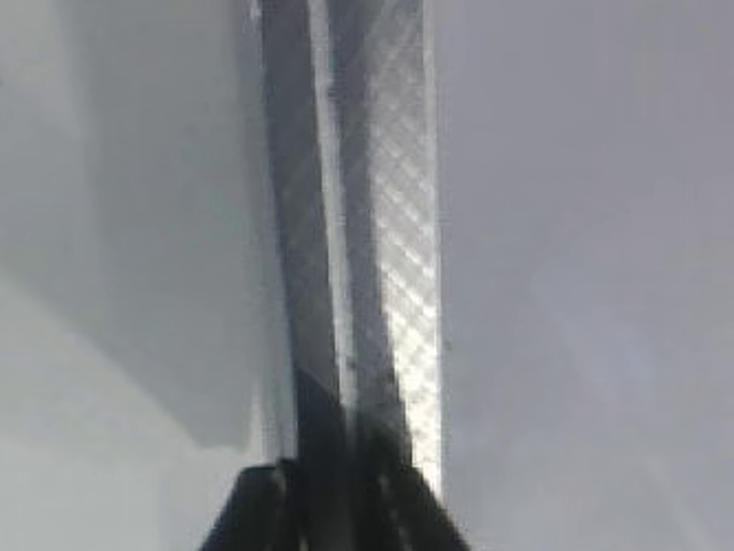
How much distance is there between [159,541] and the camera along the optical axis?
0.155 m

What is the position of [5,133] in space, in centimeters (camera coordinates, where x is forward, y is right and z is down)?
(12.3, -4.2, -1.6)

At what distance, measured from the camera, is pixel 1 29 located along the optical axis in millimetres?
117

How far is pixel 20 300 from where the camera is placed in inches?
5.24

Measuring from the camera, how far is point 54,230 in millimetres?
130

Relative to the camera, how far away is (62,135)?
0.407 ft

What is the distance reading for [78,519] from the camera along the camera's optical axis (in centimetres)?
15.0

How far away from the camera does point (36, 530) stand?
15.0 cm

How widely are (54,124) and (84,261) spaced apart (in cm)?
1.8

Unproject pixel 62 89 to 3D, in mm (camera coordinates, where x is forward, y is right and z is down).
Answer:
(122, -35, -21)

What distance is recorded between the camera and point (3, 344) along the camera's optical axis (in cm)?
13.6

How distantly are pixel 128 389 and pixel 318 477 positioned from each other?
3.6 cm

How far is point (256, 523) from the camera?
0.100 meters

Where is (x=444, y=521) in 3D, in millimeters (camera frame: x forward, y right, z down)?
(103, 7, 23)
